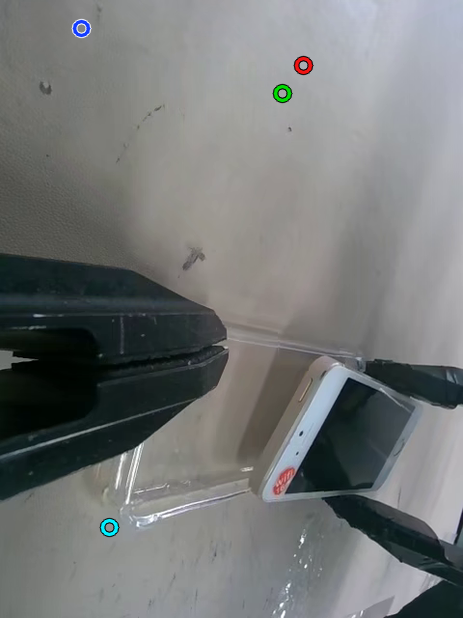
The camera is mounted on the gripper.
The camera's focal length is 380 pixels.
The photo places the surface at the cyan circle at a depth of 0.105 m.
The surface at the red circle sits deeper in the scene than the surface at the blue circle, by 0.043 m.
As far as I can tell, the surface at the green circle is 0.115 m from the camera.
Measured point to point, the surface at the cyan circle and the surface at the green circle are 0.137 m apart.
